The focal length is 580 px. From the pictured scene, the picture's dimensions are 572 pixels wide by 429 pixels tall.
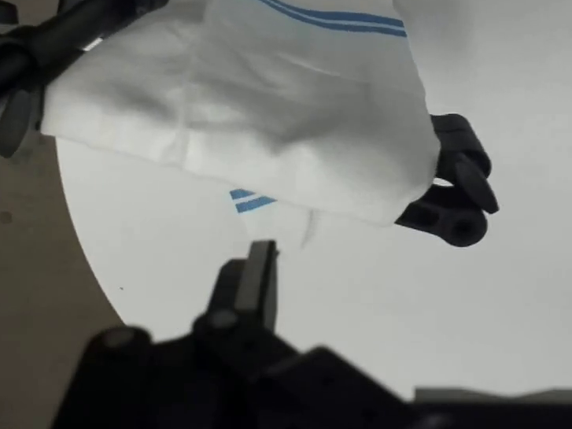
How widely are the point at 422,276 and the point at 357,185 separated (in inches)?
14.85

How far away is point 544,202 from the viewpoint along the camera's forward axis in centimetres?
56.7

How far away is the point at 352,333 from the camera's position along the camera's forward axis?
680mm

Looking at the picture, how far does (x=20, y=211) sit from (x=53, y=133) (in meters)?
1.316

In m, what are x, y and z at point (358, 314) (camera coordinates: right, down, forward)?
(0.084, 0.115, 0.665)

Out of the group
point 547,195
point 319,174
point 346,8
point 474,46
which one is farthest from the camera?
point 547,195

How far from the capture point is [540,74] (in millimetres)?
500

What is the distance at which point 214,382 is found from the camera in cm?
11.3

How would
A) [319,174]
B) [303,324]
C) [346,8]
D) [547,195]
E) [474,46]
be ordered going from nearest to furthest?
[319,174]
[346,8]
[474,46]
[547,195]
[303,324]

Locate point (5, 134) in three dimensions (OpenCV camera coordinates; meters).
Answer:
(-0.129, -0.037, 0.276)

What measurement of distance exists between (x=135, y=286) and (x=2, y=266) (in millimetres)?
1090

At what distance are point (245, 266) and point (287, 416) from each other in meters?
0.057

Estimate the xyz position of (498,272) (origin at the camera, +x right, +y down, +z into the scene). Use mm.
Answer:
(232, 64, 617)

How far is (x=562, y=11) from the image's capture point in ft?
1.540

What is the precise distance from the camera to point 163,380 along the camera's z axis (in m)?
0.109

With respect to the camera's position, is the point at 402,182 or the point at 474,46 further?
the point at 474,46

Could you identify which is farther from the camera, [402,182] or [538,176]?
[538,176]

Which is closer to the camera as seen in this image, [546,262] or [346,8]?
[346,8]

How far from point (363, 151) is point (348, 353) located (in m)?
0.461

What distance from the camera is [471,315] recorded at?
2.134ft

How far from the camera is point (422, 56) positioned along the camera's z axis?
1.652 ft

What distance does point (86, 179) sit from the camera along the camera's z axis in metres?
0.597

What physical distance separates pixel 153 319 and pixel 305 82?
45.0cm
